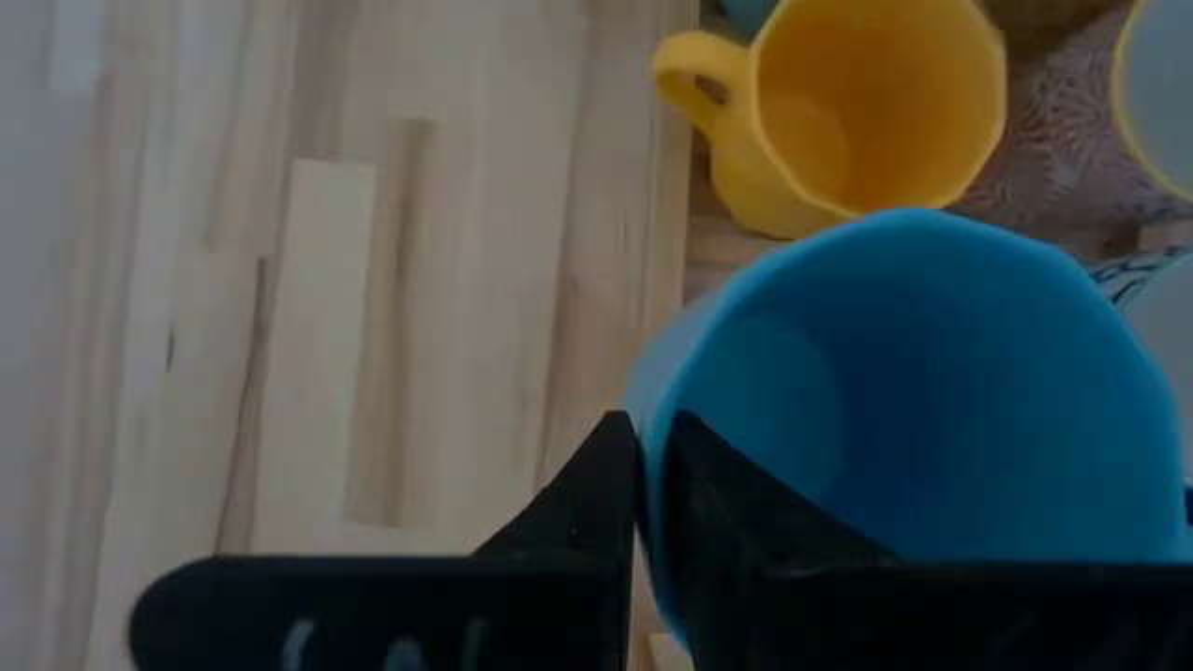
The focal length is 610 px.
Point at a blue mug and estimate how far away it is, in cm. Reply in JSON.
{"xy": [914, 362], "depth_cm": 14.4}
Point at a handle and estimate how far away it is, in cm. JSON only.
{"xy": [694, 54], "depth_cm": 21.2}
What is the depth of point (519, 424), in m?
0.298
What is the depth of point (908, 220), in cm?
10.1
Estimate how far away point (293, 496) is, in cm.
29.4
